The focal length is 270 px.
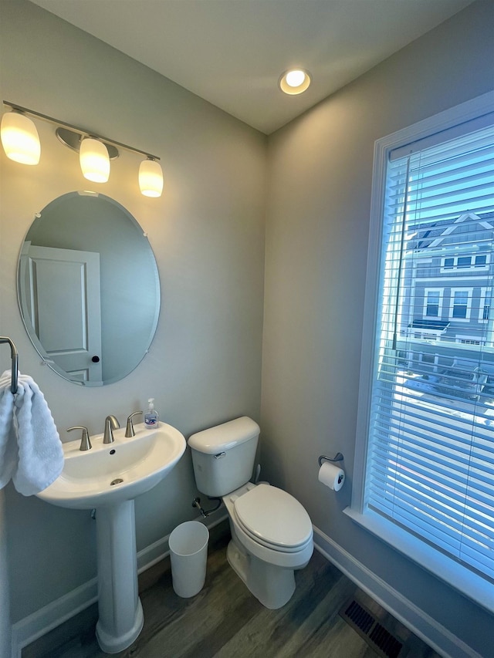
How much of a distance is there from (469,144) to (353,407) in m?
1.23

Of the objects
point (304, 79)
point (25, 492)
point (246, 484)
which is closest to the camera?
point (25, 492)

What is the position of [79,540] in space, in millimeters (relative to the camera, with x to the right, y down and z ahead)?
(-788, 993, 1268)

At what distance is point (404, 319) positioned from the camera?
49.4 inches

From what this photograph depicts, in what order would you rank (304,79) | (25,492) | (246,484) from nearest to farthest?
(25,492) → (304,79) → (246,484)

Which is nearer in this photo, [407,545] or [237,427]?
[407,545]

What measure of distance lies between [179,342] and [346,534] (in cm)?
142

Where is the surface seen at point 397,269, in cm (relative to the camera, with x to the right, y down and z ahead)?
(70, -28, 126)

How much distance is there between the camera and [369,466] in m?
1.39

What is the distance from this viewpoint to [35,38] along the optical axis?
3.39 feet

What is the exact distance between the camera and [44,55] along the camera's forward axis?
1.05 meters

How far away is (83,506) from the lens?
94 cm

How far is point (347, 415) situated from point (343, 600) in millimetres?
924

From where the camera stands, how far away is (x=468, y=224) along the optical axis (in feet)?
3.44

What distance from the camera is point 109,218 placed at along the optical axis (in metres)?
1.26

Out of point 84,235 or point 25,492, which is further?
point 84,235

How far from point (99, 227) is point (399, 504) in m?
1.93

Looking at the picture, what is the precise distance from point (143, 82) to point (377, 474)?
225 cm

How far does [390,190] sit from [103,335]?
1520mm

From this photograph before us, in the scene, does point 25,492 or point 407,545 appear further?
point 407,545

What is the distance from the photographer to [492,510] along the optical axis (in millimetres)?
1023

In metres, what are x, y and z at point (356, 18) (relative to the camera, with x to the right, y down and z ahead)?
(0.43, -1.22, 1.06)

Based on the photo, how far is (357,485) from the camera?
142 centimetres
